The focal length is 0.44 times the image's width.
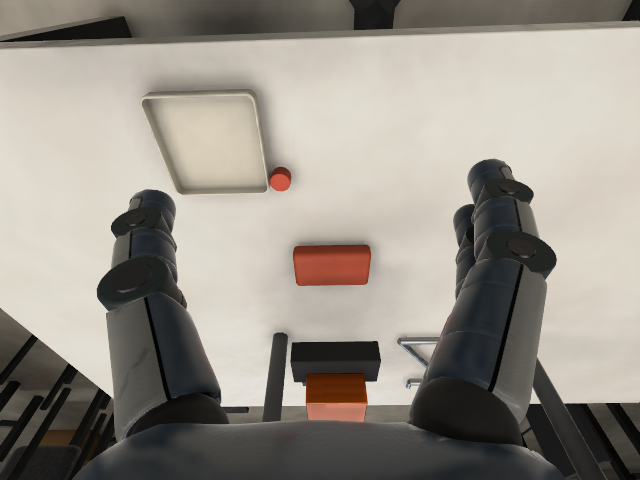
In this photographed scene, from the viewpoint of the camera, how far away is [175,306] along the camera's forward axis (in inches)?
2.90

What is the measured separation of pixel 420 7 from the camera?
88.5cm

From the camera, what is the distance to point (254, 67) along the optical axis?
32.9 cm

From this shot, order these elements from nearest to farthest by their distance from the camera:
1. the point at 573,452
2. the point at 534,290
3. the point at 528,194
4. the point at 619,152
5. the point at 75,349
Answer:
the point at 534,290 → the point at 528,194 → the point at 619,152 → the point at 573,452 → the point at 75,349

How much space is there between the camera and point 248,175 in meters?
0.411

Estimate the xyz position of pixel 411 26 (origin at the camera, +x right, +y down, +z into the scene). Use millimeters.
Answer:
(282, -658, 916)

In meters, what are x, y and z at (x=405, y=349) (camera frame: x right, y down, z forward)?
(0.204, 0.261, 0.709)

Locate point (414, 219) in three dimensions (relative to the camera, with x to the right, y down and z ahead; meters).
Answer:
(0.149, -0.032, 0.469)

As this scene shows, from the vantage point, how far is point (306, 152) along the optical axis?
39.5 centimetres

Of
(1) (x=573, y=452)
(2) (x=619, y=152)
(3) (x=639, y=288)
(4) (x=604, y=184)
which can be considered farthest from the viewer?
(3) (x=639, y=288)

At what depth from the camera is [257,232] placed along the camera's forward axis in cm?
48.7

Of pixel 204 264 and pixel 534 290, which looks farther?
pixel 204 264

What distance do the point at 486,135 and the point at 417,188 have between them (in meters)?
0.106

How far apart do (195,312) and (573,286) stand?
765 mm

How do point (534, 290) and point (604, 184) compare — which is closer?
point (534, 290)

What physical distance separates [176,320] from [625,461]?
7.116m

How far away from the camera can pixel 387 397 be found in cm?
94.1

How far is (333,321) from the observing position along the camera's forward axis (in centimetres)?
65.8

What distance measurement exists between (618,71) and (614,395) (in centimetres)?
107.5

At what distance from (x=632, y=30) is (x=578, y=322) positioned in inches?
23.23

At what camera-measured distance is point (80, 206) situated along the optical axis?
1.487 ft

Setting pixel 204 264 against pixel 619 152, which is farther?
pixel 204 264

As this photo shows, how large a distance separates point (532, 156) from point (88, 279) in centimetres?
76.8
